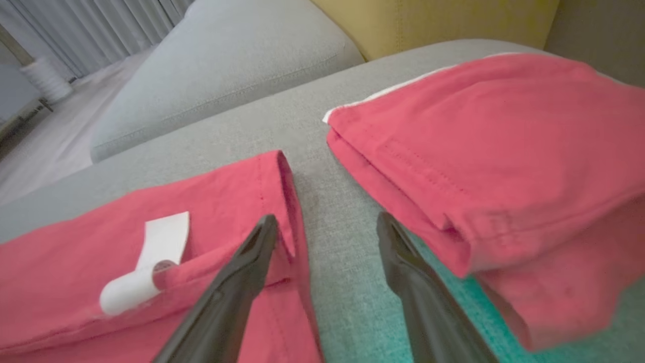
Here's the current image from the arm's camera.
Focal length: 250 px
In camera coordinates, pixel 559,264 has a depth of 7 centimetres.
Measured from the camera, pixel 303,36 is 45 centimetres away.
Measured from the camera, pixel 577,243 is 7 centimetres away.
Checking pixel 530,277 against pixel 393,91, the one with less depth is pixel 530,277.
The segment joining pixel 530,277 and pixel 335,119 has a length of 13 centimetres.
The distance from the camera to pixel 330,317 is 11 centimetres.
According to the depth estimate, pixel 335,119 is 17 centimetres from the camera.
